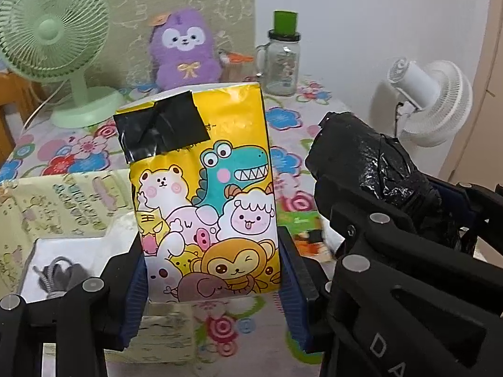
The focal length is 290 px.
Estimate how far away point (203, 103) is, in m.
0.09
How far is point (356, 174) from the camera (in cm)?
11.5
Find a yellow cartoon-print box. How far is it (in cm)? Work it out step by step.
Position in the image: (204, 200)
Edges: (134, 200), (272, 185)
Size in the image = sqrt((272 - 134)**2 + (200 - 185)**2) = 139 px
True size ~ 4.6 cm
Depth = focal length * true size / size in the image = 290 * 4.6 / 139 = 9.6 cm
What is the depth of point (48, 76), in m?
0.44
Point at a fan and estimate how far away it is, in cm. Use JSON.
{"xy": [50, 27], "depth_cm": 37.4}
